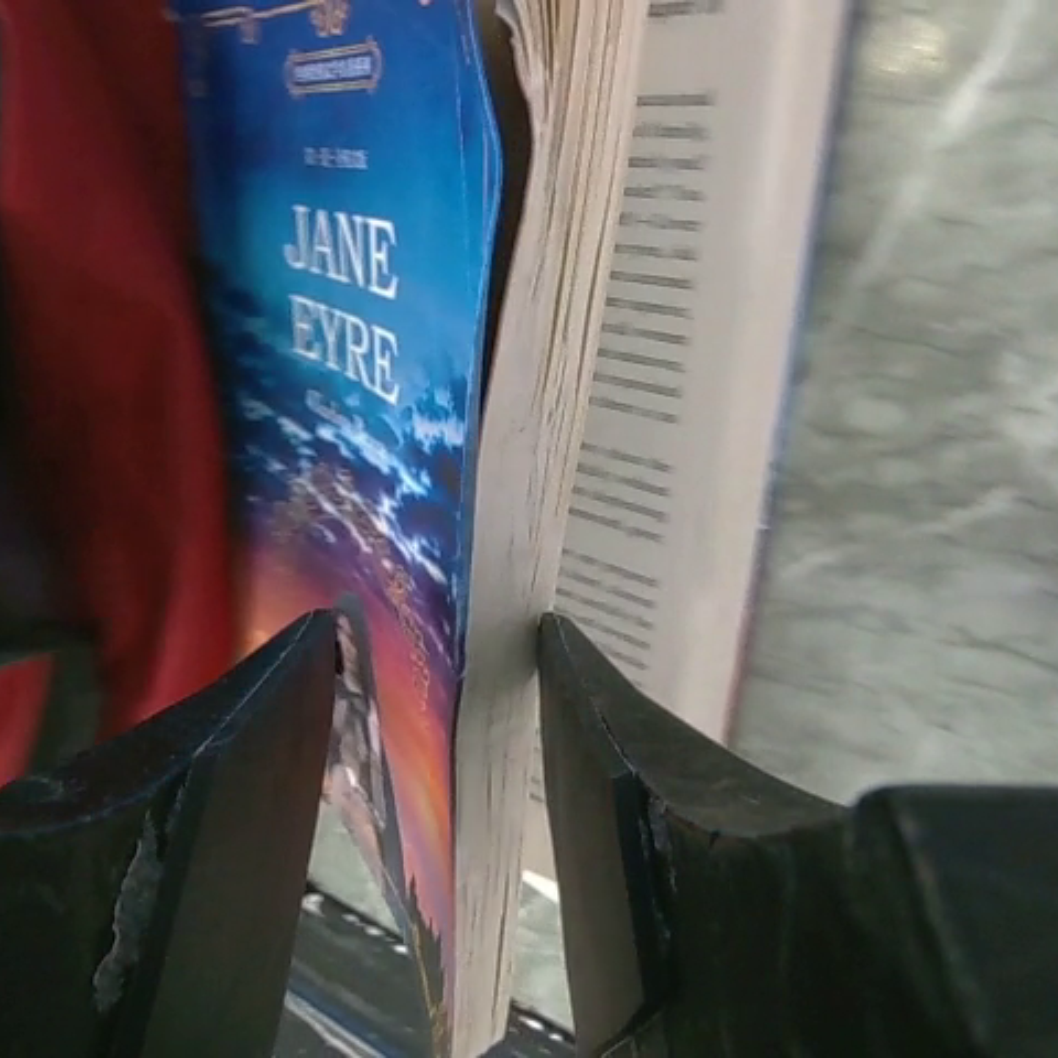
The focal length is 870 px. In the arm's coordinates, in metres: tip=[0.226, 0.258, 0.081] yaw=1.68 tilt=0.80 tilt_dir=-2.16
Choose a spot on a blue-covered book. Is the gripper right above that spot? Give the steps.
Blue-covered book: pixel (347, 153)
Where the gripper would land: (450, 622)
Gap right in the image ≈ -0.035 m
Gap up in the image ≈ 0.077 m
Image right, in the arm's axes = (cos(yaw), sin(yaw)) = (cos(1.68), sin(1.68)) = (-0.109, 0.994)
Image up, in the arm's axes = (-sin(yaw), cos(yaw)) = (-0.994, -0.109)
Move = gap right × image right + gap up × image up = -0.035 × (-0.109, 0.994) + 0.077 × (-0.994, -0.109) = (-0.073, -0.043) m
Target = tip + move = (0.226, 0.258) + (-0.073, -0.043) = (0.153, 0.215) m
Distance to move = √((-0.073)² + (-0.043)²) = 0.085 m
Lined up (within 0.02 m)? 0.085 ≥ 0.02, so no
